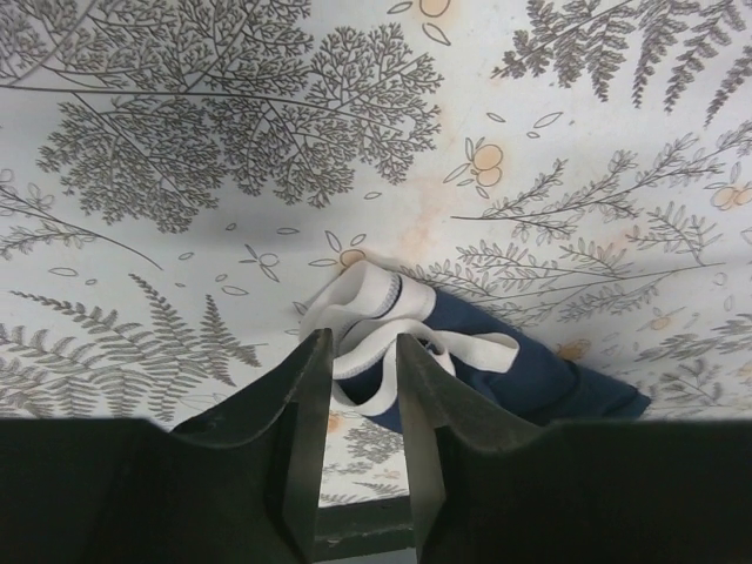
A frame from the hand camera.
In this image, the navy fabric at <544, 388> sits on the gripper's right.
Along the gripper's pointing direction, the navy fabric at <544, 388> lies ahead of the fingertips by 1 inch.
